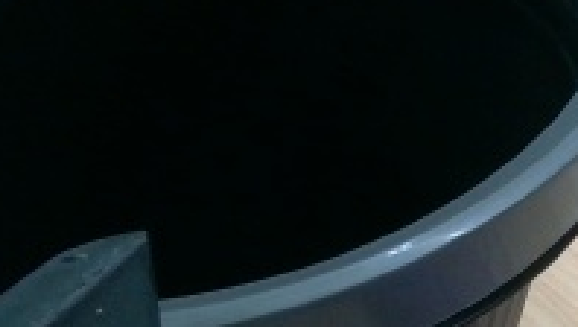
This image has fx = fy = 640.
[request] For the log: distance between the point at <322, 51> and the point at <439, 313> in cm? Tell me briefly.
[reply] Straight line: 18.2 cm.
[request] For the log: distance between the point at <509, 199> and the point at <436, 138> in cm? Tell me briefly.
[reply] Straight line: 15.5 cm.
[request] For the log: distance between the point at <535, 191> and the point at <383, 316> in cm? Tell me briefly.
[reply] Straight line: 3.8 cm.
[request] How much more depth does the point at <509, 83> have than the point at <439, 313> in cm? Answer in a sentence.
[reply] The point at <509, 83> is 10.7 cm farther back.
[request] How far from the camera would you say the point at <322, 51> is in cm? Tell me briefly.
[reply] Looks like 28.5 cm.
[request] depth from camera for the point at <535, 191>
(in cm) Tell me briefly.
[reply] About 11.5 cm from the camera.
